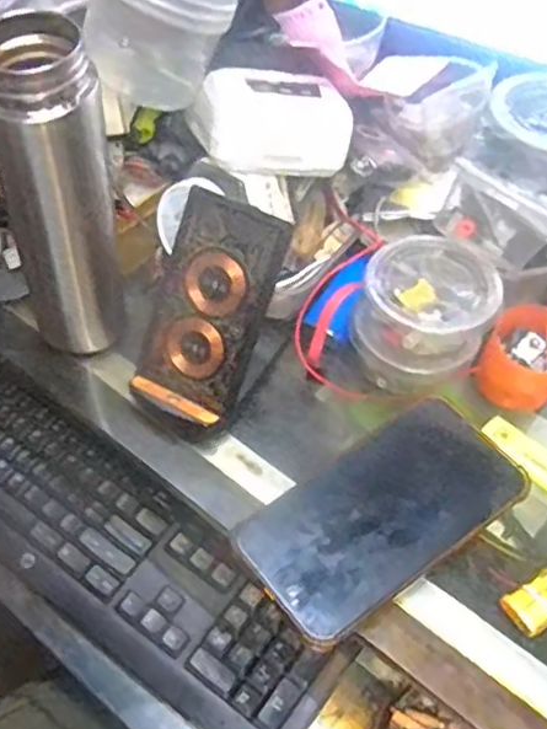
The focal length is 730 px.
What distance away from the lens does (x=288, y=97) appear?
0.468 metres

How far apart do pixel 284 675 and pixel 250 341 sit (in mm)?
229

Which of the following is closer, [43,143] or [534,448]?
[43,143]

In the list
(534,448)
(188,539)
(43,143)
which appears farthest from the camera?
(188,539)

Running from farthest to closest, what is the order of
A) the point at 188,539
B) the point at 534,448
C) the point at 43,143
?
1. the point at 188,539
2. the point at 534,448
3. the point at 43,143

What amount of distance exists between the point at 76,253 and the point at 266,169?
12.9cm

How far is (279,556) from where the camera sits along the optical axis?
15.59 inches

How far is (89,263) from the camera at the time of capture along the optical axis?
453 mm

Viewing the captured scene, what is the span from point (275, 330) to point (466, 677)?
24.1 centimetres

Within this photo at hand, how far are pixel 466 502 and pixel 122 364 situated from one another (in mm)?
244

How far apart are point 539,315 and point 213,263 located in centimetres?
21.3

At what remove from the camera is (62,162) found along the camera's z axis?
39.0cm

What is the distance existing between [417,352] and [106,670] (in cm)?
30.4

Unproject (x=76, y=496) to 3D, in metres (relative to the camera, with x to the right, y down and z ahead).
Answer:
(-0.155, 0.104, 0.556)

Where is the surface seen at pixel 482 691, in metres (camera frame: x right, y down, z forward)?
(0.109, 0.175, 0.402)

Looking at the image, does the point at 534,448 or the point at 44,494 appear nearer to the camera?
the point at 534,448

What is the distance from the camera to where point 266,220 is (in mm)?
423

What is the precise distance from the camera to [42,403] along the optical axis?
23.37 inches

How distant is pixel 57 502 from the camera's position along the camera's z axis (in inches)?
21.75

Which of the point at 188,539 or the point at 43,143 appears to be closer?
the point at 43,143

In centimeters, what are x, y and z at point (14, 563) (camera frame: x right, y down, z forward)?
(-19.7, 15.1, 52.6)

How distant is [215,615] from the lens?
51.1 centimetres

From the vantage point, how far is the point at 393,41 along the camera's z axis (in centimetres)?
56.3
